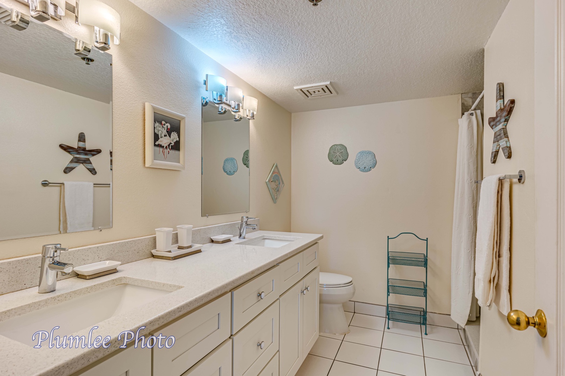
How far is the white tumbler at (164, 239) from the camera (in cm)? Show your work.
Edges: (163, 227), (163, 251)
Physical size ≈ 12.3 cm
Apparent size = 251 − 227 = 24 px
Focal length ≈ 300 px
Distance from the camera = focal length × physical size ÷ apparent size = 300 × 12.3 ÷ 24 = 153.8 cm
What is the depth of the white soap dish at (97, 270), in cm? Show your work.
Edges: (75, 272), (120, 262)
Physical size ≈ 18.5 cm
Apparent size = √((120 − 75)² + (272 − 262)²) = 46 px
Distance from the camera = focal length × physical size ÷ apparent size = 300 × 18.5 ÷ 46 = 120.7 cm
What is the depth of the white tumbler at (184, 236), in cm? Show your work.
Edges: (184, 224), (183, 248)
Physical size ≈ 13.4 cm
Apparent size = √((184 − 183)² + (248 − 224)²) = 24 px
Distance from the camera = focal length × physical size ÷ apparent size = 300 × 13.4 ÷ 24 = 167.5 cm
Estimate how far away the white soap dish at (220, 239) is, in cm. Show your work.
Edges: (211, 239), (233, 235)
Physical size ≈ 15.0 cm
Apparent size = √((233 − 211)² + (239 − 235)²) = 22 px
Distance from the camera = focal length × physical size ÷ apparent size = 300 × 15.0 ÷ 22 = 204.5 cm
